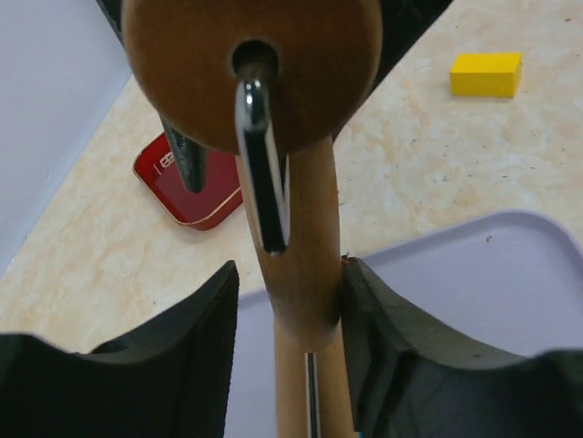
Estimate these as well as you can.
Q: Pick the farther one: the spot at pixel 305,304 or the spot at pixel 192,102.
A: spot at pixel 305,304
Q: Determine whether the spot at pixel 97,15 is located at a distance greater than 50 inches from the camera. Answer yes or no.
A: no
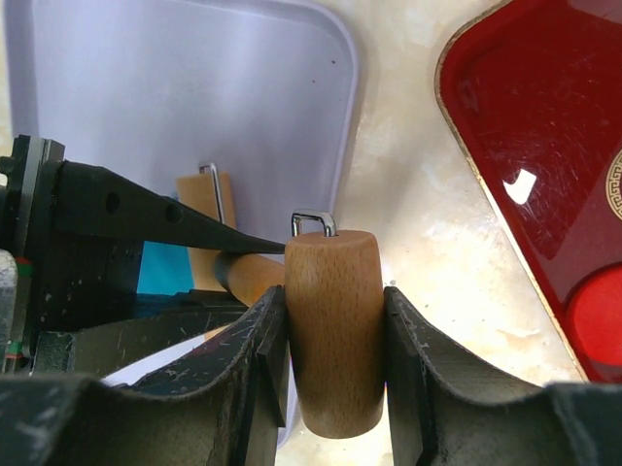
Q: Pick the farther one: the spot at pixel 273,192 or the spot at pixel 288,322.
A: spot at pixel 273,192
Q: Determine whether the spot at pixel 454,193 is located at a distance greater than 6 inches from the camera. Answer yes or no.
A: yes
